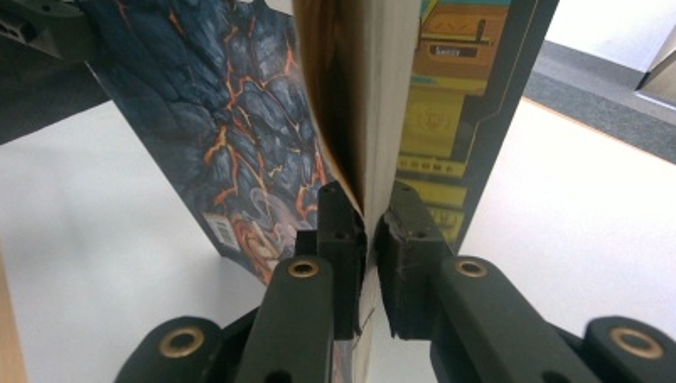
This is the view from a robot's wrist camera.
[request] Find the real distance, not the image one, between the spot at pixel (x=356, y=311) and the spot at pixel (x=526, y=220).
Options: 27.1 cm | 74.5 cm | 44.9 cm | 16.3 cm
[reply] 27.1 cm
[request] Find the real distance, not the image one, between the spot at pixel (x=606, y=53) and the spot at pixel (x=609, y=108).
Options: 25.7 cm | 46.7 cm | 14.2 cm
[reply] 25.7 cm
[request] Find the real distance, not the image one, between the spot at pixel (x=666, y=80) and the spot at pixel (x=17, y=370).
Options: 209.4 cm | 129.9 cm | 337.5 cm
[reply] 209.4 cm
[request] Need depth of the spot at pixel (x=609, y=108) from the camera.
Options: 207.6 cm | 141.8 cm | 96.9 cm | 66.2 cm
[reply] 141.8 cm
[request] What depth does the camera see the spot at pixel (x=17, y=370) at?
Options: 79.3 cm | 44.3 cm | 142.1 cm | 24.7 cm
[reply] 24.7 cm
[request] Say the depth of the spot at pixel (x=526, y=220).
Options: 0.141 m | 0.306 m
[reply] 0.306 m
